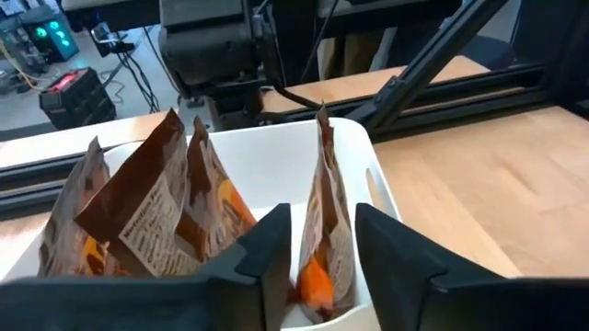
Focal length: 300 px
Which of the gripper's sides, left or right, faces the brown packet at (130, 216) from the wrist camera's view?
Left
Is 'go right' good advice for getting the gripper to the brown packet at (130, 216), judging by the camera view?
No
